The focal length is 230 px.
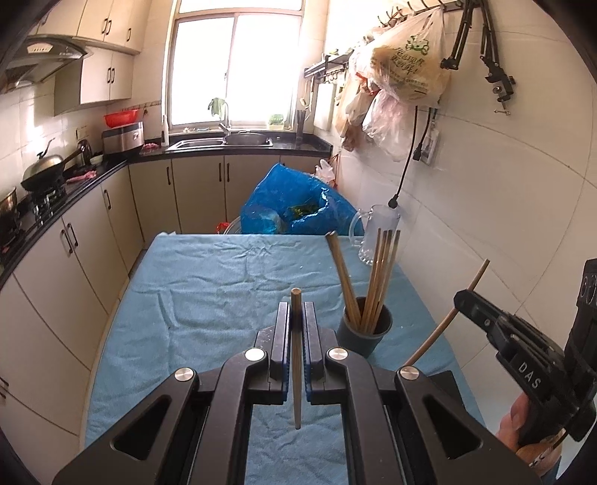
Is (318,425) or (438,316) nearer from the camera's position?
(318,425)

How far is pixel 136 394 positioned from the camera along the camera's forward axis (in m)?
0.246

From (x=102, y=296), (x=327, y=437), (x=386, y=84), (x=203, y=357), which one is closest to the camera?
(x=327, y=437)

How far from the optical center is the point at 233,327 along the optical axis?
40.2 cm

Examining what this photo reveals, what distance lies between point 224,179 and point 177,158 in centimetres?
36.7

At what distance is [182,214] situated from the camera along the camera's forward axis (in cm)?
153.0

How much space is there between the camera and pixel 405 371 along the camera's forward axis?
0.062 meters

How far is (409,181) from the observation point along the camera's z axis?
699 mm

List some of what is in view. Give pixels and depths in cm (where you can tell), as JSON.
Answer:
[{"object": "clear glass mug", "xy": [368, 228]}, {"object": "blue towel", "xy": [223, 294], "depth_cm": 46.5}, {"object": "blue plastic bag", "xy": [294, 208], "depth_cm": 94.5}, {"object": "dark grey cup", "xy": [365, 339], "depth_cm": 30.9}]

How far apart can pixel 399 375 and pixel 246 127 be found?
2.117 meters

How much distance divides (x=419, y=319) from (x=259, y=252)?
43.6 cm

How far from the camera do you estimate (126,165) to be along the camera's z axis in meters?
1.186

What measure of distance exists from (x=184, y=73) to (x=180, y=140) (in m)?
0.655

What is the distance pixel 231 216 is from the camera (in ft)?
5.260

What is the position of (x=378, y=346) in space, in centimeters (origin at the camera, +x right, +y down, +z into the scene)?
(15.9, 18.8, 39.7)

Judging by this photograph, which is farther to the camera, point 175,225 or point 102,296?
point 175,225

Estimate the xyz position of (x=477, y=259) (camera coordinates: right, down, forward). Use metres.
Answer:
(0.449, 0.025, 0.438)

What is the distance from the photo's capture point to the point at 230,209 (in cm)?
157.1
